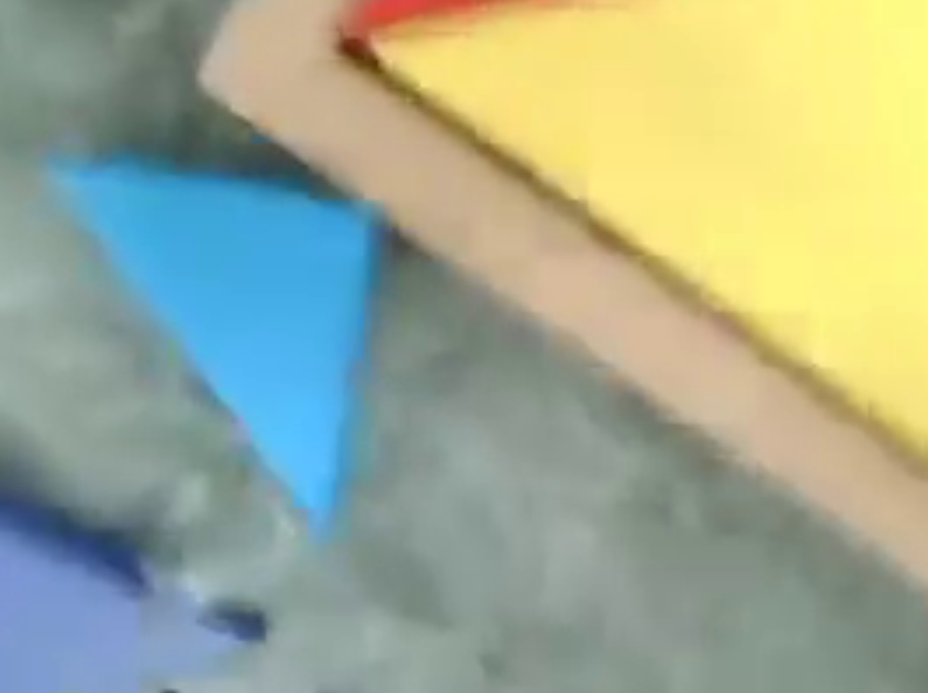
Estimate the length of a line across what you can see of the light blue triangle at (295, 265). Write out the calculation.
True size ≈ 2.3 cm
Edge pixels: (183, 350), (368, 211)
Size in the image = √((368 − 183)² + (350 − 211)²) = 231 px
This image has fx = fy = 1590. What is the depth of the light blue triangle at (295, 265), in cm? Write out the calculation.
Distance from the camera = focal length × true size / size in the image = 1590 × 2.3 / 231 = 15.8 cm
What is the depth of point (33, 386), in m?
0.174
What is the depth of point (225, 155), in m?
0.165
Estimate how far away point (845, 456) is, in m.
0.157
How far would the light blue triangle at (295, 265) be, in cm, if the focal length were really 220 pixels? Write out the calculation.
Distance from the camera = focal length × true size / size in the image = 220 × 2.3 / 231 = 2.2 cm
